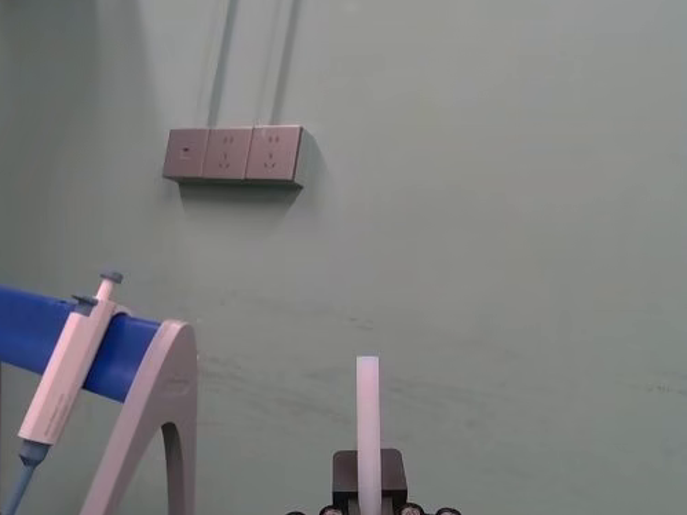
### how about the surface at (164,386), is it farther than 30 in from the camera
no

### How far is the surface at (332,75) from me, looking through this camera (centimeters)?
About 85.9 cm.

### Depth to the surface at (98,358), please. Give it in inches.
17.6 in, roughly.

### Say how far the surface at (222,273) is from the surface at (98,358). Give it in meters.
About 0.444 m.

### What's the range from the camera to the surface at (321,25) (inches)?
I'd say 34.8 in.

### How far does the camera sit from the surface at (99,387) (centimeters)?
Around 43.6 cm.

